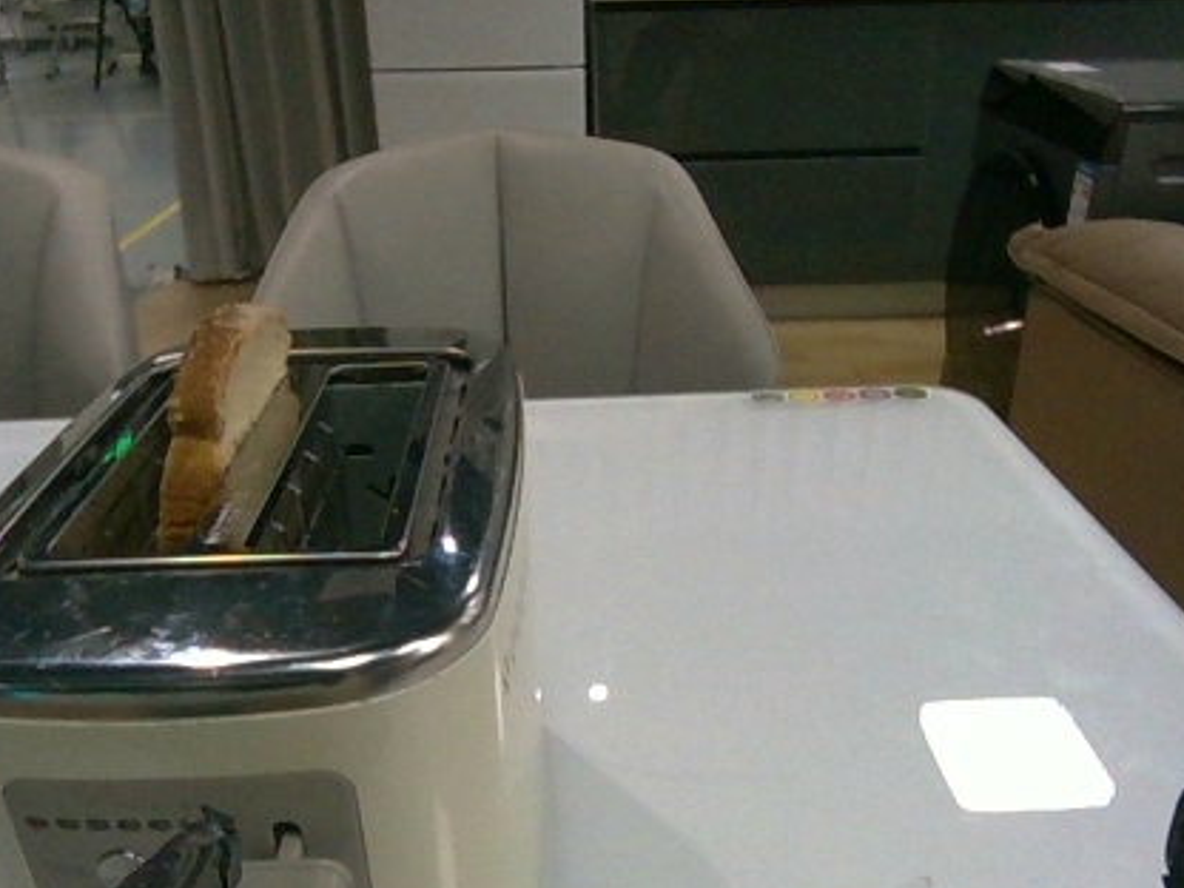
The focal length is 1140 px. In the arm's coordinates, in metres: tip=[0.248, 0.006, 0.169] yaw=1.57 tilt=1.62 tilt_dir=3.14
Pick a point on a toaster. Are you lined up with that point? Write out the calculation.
Toaster: pixel (231, 732)
Going straight down, the gripper lands: below the picture
Offset right in the picture: about -0.086 m
Offset up in the picture: about 0.130 m
Picture right, in the arm's axes = (cos(yaw), sin(yaw)) = (cos(1.57), sin(1.57)) = (0.001, 1.000)
Picture up, in the arm's axes = (-sin(yaw), cos(yaw)) = (-1.000, 0.001)
Move = offset right * picture right + offset up * picture up = -0.086 * (0.001, 1.000) + 0.130 * (-1.000, 0.001) = (-0.130, -0.086) m
Target = tip + move = (0.248, 0.006) + (-0.130, -0.086) = (0.118, -0.080) m
Distance to move = sqrt((-0.130)^2 + (-0.086)^2) = 0.156 m
Lined up (within 0.02 m)? 0.156 >= 0.02, so no
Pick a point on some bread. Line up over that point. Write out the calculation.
Bread: pixel (226, 414)
Going straight down, the gripper lands: below the picture
Offset right in the picture: about -0.112 m
Offset up in the picture: about 0.241 m
Picture right, in the arm's axes = (cos(yaw), sin(yaw)) = (cos(1.57), sin(1.57)) = (0.001, 1.000)
Picture up, in the arm's axes = (-sin(yaw), cos(yaw)) = (-1.000, 0.001)
Move = offset right * picture right + offset up * picture up = -0.112 * (0.001, 1.000) + 0.241 * (-1.000, 0.001) = (-0.241, -0.112) m
Target = tip + move = (0.248, 0.006) + (-0.241, -0.112) = (0.007, -0.106) m
Distance to move = sqrt((-0.241)^2 + (-0.112)^2) = 0.266 m
Lined up to begin with (within 0.02 m)? 0.266 >= 0.02, so no
